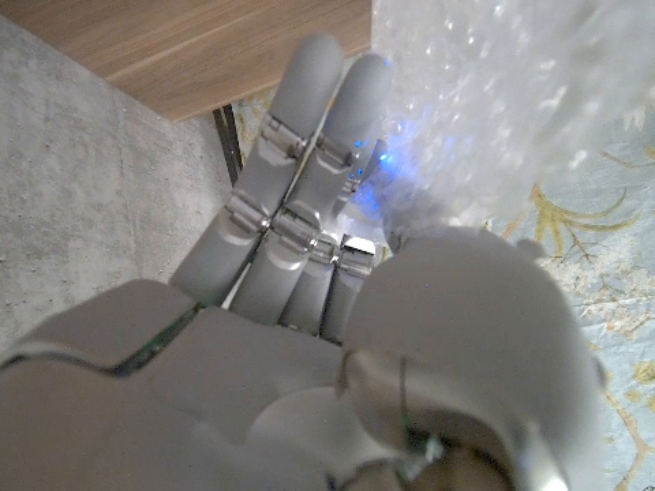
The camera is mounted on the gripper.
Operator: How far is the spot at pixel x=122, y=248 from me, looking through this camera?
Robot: 0.494 m.
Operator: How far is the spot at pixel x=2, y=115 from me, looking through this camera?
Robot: 0.370 m.
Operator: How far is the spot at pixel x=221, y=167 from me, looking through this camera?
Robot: 0.863 m.
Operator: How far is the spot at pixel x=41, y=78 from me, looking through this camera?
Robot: 0.427 m.
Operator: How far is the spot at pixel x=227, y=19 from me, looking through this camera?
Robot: 0.474 m.
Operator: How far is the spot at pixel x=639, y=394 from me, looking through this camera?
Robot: 0.440 m.
